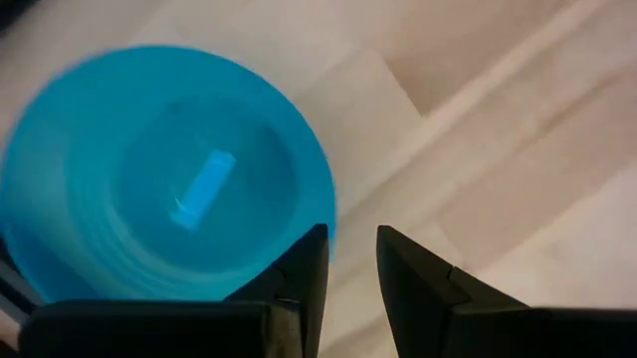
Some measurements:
1. How far away from the viewer does pixel (127, 266) sit (cm)? Answer in JSON.
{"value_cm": 17}
2. How far is pixel (202, 139) from pixel (488, 255) (cm)? Answer in JSON.
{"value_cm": 17}
3. What distance separates pixel (146, 253) from the camera (cm)? Answer in JSON.
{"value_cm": 18}
4. If I drew a straight line from pixel (127, 266) to pixel (146, 253), how long would it be (cm)? Answer in JSON.
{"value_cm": 1}
5. How long would a straight line from pixel (398, 214) to pixel (479, 89) be (cm)? Answer in JSON.
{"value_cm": 8}
6. What's the z-distance of pixel (488, 255) from the camera (cm)? Answer in JSON.
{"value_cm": 19}
7. How much distance separates the camera from pixel (444, 147) (cm)? Answer in JSON.
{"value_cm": 17}
